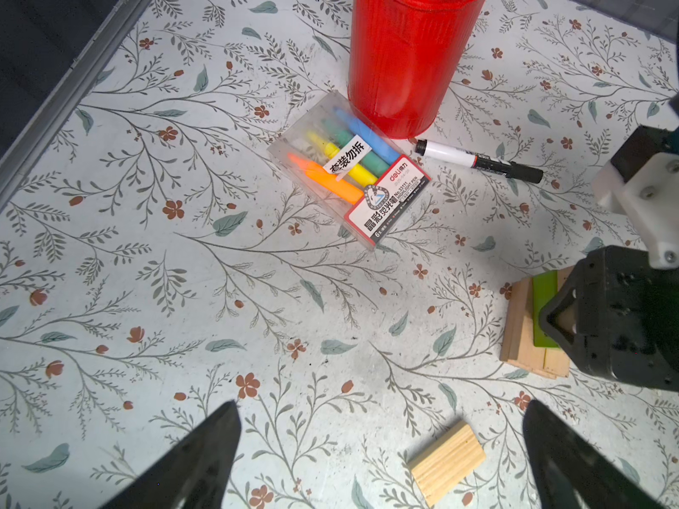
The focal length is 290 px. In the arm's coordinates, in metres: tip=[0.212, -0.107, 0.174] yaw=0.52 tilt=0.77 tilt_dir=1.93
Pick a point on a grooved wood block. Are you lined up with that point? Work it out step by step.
Grooved wood block: pixel (453, 457)
Going straight down, the gripper lands at: (350, 374)
Error right in the image ≈ 0.085 m
Error up in the image ≈ -0.060 m
Image right, in the arm's axes = (cos(yaw), sin(yaw)) = (cos(0.52), sin(0.52)) = (0.868, 0.497)
Image up, in the arm's axes = (-sin(yaw), cos(yaw)) = (-0.497, 0.868)
Move = error right · image right + error up · image up = 0.085 · (0.868, 0.497) + (-0.060) · (-0.497, 0.868) = (0.104, -0.010) m
Goal = tip + move = (0.212, -0.107) + (0.104, -0.010) = (0.316, -0.117) m
Distance to move = √(0.104² + (-0.010)²) = 0.104 m
Lined up (within 0.02 m)? 0.104 ≥ 0.02, so no
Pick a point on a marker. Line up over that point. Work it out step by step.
Marker: pixel (430, 149)
Going straight down, the gripper lands at: (350, 374)
Error right in the image ≈ 0.080 m
Error up in the image ≈ 0.210 m
Image right, in the arm's axes = (cos(yaw), sin(yaw)) = (cos(0.52), sin(0.52)) = (0.868, 0.497)
Image up, in the arm's axes = (-sin(yaw), cos(yaw)) = (-0.497, 0.868)
Move = error right · image right + error up · image up = 0.080 · (0.868, 0.497) + 0.210 · (-0.497, 0.868) = (-0.035, 0.222) m
Goal = tip + move = (0.212, -0.107) + (-0.035, 0.222) = (0.177, 0.115) m
Distance to move = √((-0.035)² + 0.222²) = 0.225 m
Lined up before moving (within 0.02 m)? 0.225 ≥ 0.02, so no
